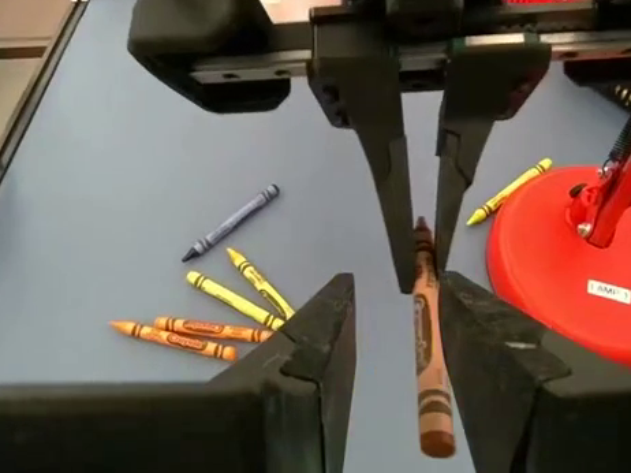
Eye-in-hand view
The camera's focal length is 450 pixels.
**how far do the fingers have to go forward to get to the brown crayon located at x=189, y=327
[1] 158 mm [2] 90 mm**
1

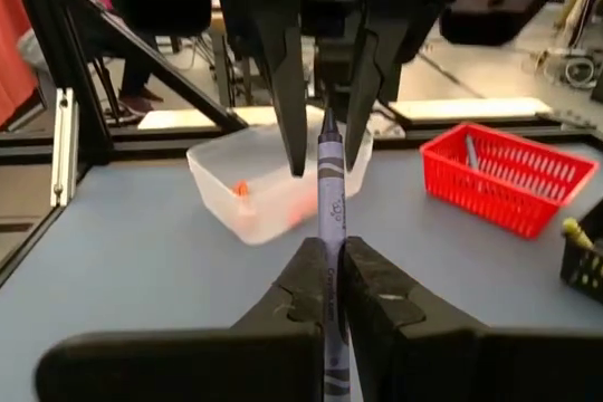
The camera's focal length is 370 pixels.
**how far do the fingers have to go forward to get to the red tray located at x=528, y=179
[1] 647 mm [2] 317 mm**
2

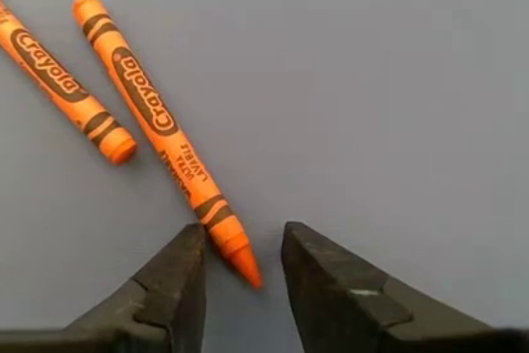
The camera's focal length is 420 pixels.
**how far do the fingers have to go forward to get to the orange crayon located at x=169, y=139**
10 mm

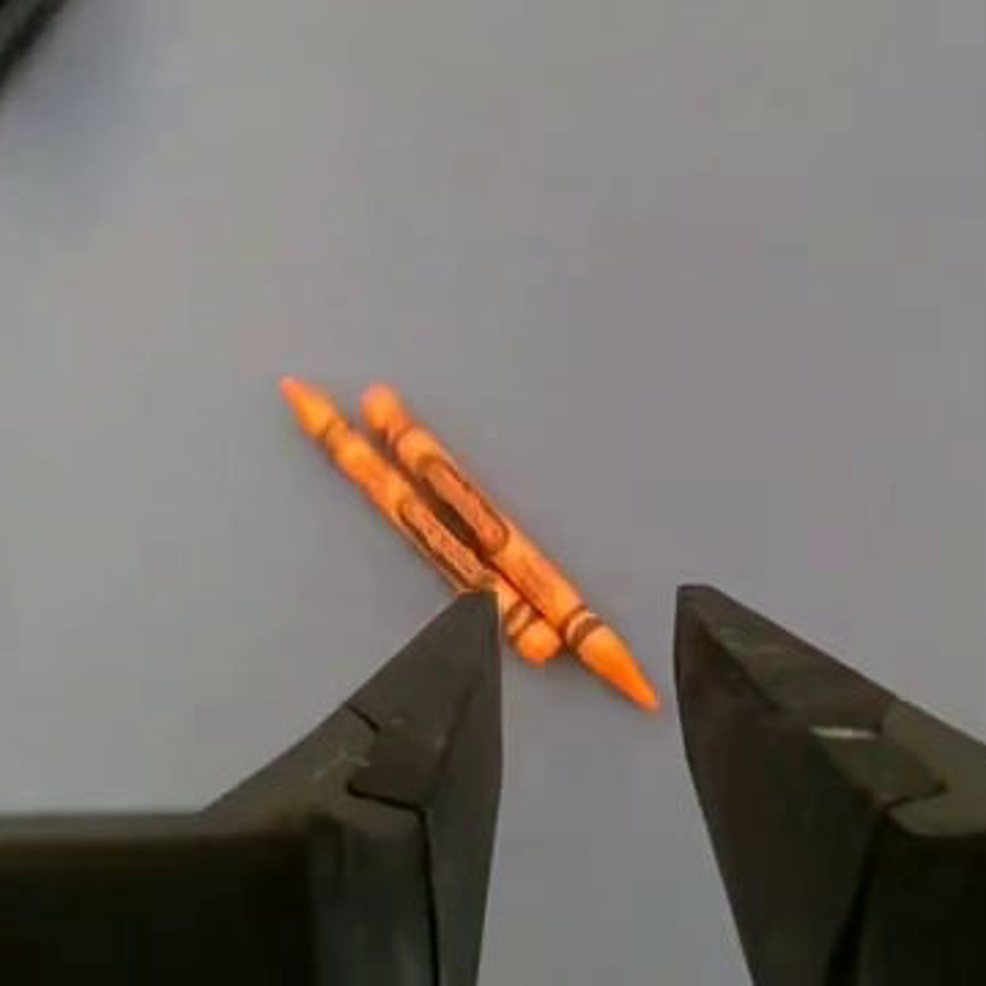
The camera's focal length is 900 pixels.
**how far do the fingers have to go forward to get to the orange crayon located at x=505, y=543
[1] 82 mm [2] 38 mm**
1

